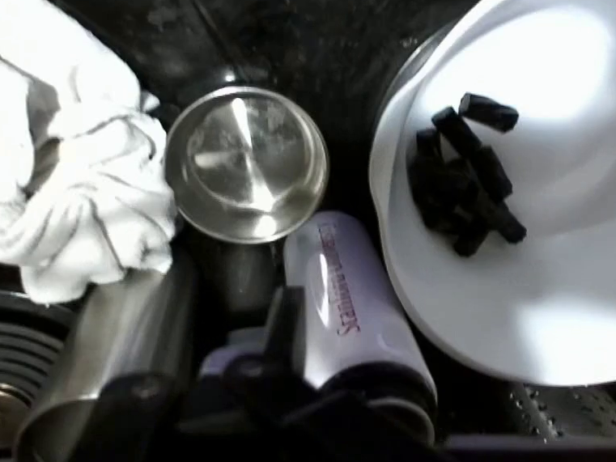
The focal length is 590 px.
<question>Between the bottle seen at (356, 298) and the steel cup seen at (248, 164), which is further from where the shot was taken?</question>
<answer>steel cup</answer>
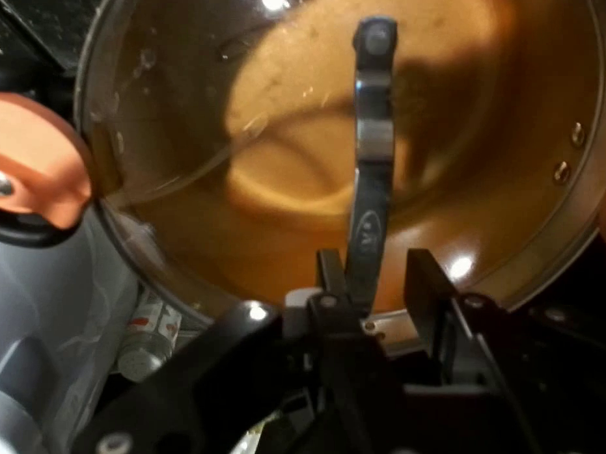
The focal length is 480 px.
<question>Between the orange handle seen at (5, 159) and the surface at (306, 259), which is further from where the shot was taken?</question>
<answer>surface at (306, 259)</answer>
